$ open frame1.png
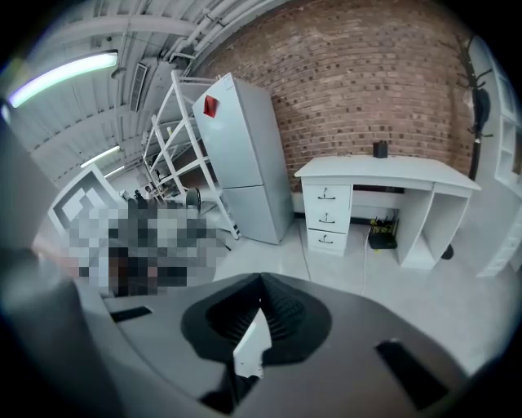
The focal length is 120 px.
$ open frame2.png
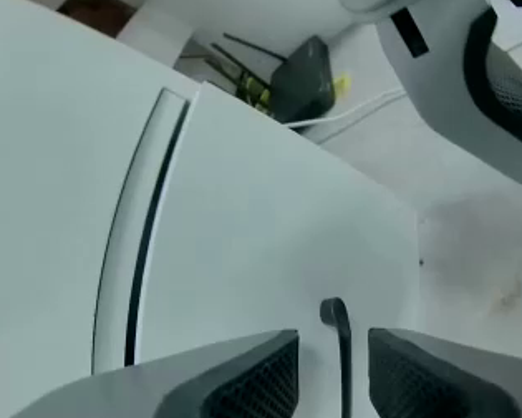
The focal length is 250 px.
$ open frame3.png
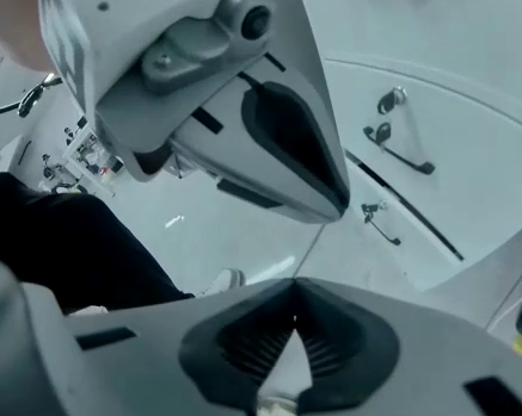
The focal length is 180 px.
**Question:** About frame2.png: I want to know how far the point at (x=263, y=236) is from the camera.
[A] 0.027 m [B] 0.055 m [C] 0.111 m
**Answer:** C

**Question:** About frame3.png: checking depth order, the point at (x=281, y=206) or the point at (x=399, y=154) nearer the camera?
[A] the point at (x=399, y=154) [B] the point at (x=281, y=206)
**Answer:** B

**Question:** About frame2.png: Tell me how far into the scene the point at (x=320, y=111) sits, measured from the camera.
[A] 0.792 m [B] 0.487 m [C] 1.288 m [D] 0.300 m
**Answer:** B

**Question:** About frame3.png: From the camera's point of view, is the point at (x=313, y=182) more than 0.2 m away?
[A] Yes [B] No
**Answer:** B

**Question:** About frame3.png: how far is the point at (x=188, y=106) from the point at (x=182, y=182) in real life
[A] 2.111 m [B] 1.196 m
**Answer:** B

